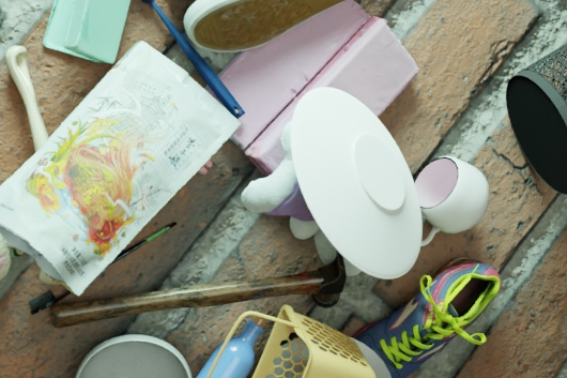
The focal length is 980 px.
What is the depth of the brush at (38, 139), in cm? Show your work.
Edges: (17, 44), (57, 284)
Physical size across the line of sight ≈ 26.2 cm
Apparent size = sqrt((57 - 17)^2 + (284 - 44)^2) = 243 px
Depth = focal length * physical size / apparent size = 980 * 26.2 / 243 = 105.7 cm
